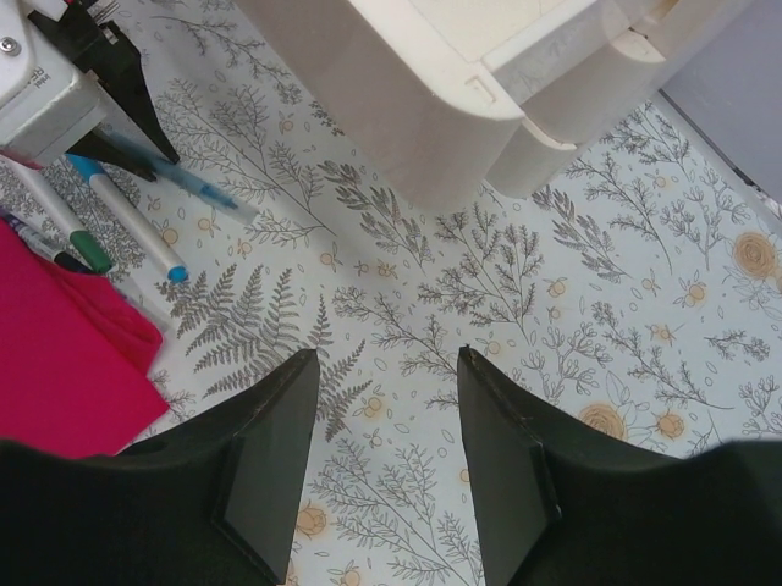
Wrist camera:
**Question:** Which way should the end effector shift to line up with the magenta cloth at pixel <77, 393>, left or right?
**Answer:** Left.

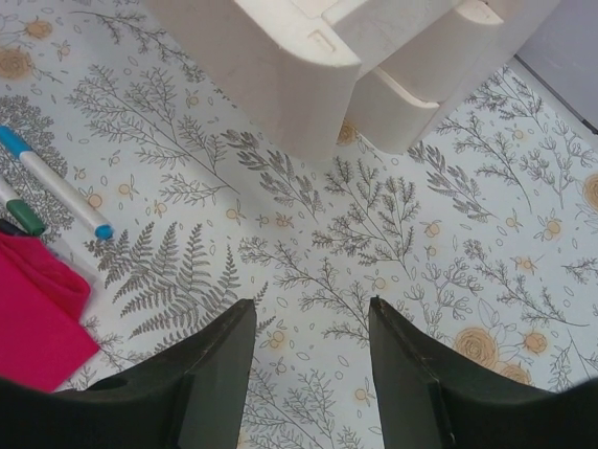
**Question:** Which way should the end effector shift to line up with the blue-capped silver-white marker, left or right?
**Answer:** Left.

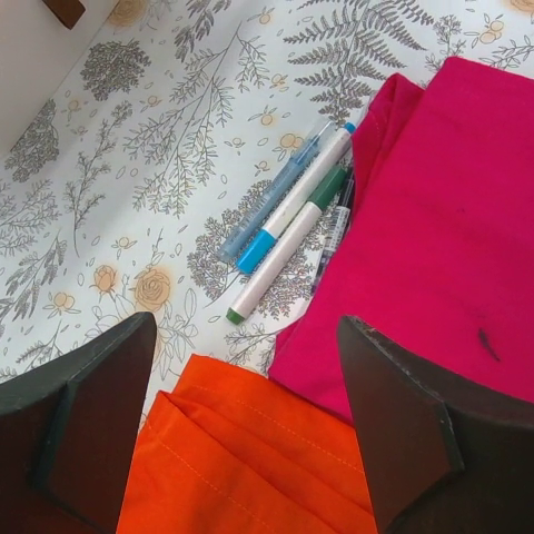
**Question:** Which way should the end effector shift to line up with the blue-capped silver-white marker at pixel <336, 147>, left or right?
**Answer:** Right.

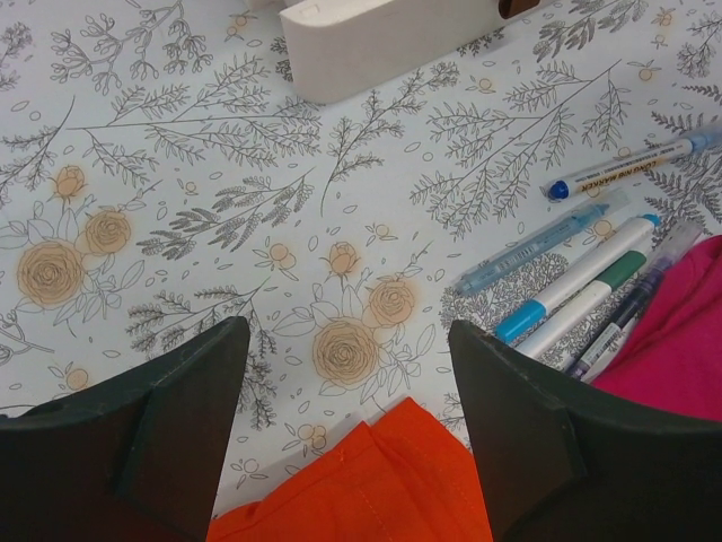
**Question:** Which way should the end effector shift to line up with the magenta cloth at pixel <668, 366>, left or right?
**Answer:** Right.

